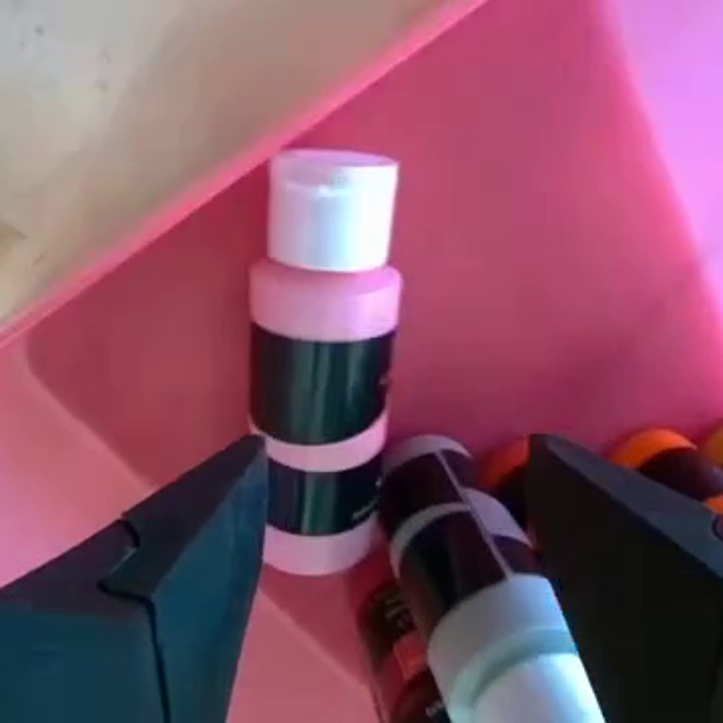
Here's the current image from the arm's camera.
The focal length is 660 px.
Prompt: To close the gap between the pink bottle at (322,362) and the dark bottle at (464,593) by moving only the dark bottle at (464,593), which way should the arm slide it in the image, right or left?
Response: left

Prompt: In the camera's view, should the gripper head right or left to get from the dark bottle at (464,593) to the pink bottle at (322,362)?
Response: left

